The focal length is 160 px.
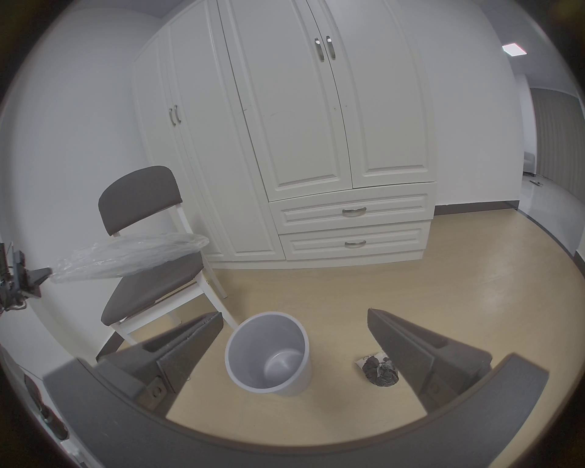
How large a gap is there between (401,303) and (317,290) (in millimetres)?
403

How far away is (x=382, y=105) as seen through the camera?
1.472 ft

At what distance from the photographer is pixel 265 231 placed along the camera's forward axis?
0.860 meters

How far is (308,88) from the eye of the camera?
477mm

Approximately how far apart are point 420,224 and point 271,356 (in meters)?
0.878

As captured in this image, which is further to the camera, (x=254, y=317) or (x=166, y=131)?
(x=166, y=131)

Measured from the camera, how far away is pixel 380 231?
711mm

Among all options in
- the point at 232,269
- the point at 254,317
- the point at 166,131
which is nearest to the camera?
the point at 254,317

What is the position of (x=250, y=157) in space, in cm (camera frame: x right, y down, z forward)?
(-19.4, -35.1, 66.8)

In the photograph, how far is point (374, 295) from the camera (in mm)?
659

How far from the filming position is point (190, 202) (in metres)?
0.869

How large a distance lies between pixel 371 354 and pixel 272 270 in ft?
2.393

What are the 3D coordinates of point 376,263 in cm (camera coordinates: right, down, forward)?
(47.0, 16.1, 81.9)

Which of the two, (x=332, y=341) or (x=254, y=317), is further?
(x=332, y=341)

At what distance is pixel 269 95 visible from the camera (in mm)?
513

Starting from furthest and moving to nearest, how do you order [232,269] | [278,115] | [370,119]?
[232,269] → [278,115] → [370,119]

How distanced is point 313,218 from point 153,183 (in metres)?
0.743

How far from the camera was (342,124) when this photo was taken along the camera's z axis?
52.6 cm

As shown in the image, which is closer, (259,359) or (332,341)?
(259,359)

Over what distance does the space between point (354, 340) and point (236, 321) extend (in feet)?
1.792

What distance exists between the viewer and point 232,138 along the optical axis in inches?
24.93

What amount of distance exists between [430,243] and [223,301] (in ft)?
4.410

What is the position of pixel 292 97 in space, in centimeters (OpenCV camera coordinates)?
(-0.2, -54.1, 50.6)
